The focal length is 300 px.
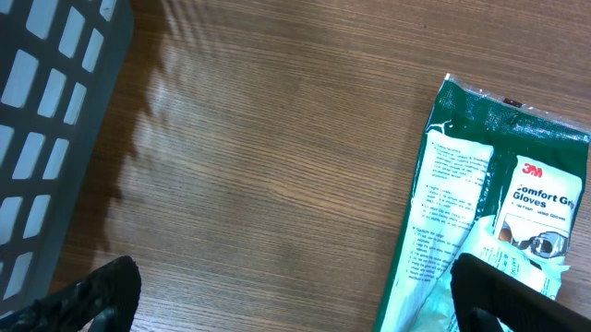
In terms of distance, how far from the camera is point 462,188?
229 millimetres

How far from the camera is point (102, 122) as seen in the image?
0.785 ft

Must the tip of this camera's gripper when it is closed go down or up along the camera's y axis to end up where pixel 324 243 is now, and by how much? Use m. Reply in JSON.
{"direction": "down", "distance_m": 0.027}

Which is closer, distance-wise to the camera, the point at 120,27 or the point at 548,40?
the point at 120,27

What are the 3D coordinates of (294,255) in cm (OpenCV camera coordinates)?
(-0.2, 7.0, 23.6)

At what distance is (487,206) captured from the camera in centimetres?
22.9

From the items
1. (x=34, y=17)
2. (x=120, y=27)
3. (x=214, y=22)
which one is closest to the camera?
(x=34, y=17)

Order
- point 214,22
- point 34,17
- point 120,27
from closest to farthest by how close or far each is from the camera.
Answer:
point 34,17 → point 120,27 → point 214,22

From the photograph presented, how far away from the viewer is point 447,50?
253mm

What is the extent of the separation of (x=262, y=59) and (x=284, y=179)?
101 millimetres

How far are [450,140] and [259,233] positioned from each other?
16.8 centimetres

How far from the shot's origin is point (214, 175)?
23.9 cm

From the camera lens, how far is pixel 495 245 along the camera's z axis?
0.217 meters

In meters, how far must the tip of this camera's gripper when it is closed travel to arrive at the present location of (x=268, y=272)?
0.149

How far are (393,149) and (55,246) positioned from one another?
0.893 ft

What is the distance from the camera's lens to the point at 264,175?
0.789 feet

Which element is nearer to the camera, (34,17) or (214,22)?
(34,17)

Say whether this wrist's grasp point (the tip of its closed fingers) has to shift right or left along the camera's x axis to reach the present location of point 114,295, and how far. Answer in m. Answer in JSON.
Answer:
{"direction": "left", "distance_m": 0.049}

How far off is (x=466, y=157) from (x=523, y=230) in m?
0.070

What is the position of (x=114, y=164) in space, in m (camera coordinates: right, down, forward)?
(-0.145, -0.002, 0.238)

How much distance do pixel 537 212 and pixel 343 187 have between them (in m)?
0.150

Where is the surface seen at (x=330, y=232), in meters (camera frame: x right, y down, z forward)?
(0.026, 0.052, 0.238)

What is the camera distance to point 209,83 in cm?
24.5

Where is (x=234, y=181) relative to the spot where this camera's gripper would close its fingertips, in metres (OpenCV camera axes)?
(-0.049, -0.022, 0.144)

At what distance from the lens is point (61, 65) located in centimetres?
16.8

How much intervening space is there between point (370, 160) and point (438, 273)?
9.9 centimetres
